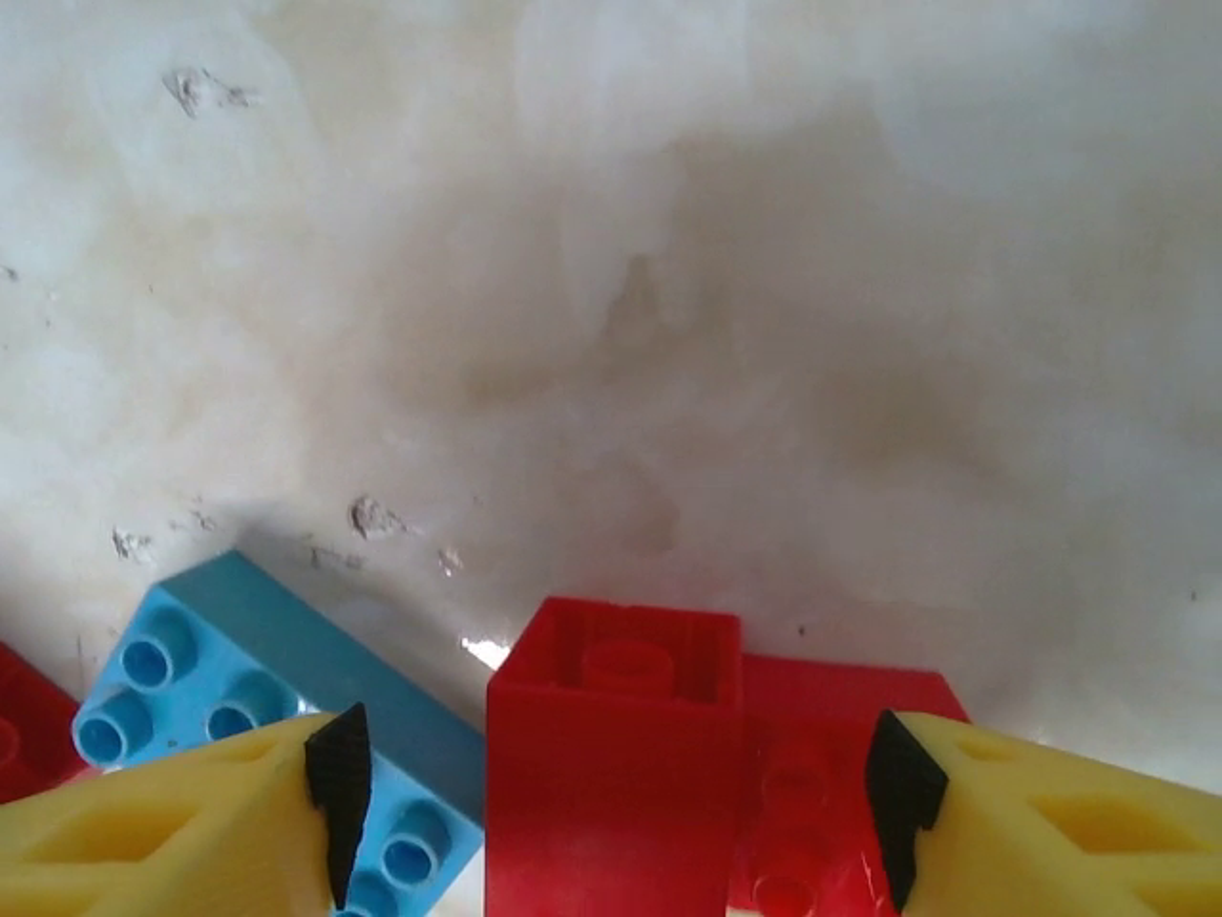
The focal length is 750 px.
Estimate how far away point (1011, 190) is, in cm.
10.2
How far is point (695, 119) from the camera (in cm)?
10.6
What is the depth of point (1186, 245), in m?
0.100
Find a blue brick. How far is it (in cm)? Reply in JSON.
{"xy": [268, 698], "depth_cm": 11.2}
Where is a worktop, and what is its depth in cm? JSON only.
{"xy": [764, 287], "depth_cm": 10.9}
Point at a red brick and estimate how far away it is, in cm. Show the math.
Location: (611, 726)
Opposite edges: (487, 757), (743, 757)
Apparent span = 743 - 487 = 256 px
True span: about 3.2 cm
Depth = focal length * true span / apparent span = 750 * 3.2 / 256 = 9.4 cm
